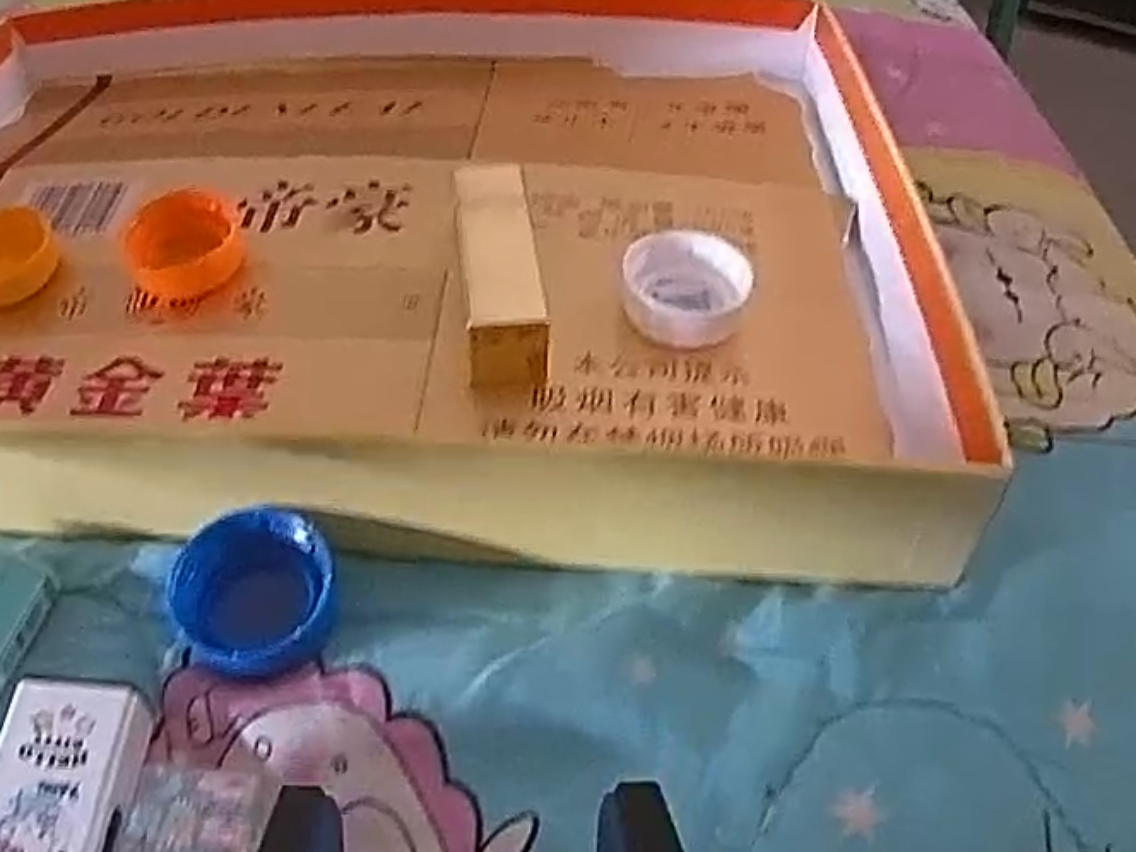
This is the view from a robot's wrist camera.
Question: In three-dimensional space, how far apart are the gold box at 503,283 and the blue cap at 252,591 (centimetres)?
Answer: 8.7 cm.

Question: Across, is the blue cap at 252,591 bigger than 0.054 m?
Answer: No.

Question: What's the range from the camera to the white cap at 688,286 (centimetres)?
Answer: 23.8 cm.

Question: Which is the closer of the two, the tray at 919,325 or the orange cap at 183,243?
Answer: The tray.

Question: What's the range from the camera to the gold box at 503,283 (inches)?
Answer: 8.8 in.

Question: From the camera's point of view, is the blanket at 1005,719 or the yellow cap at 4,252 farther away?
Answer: The yellow cap.

